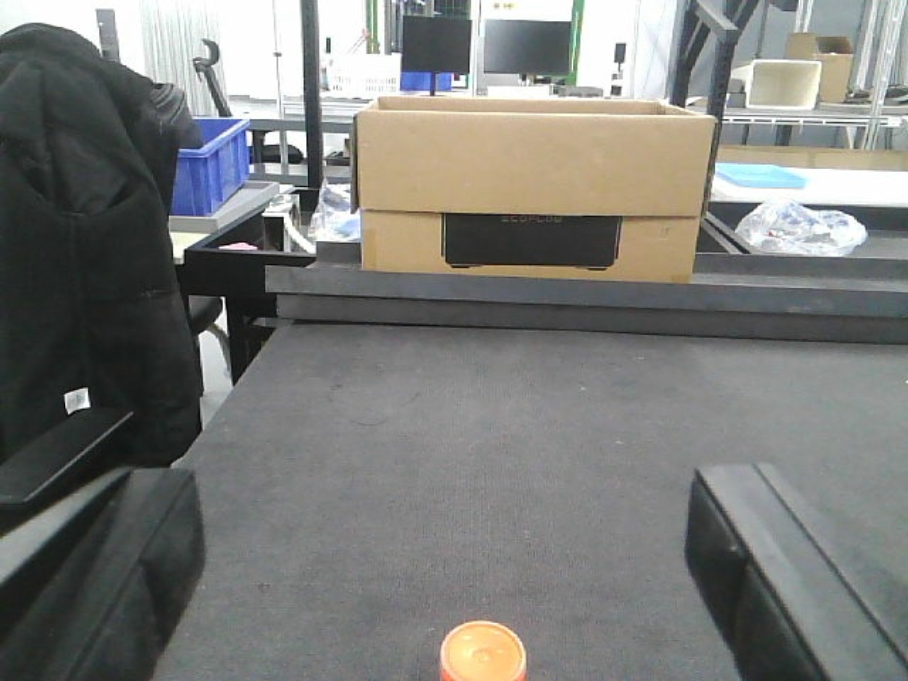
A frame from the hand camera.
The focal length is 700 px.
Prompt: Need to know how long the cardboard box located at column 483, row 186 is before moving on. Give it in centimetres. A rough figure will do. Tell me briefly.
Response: I'd say 45 centimetres.

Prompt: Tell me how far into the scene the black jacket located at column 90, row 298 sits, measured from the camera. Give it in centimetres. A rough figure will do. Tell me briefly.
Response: It's about 98 centimetres away.

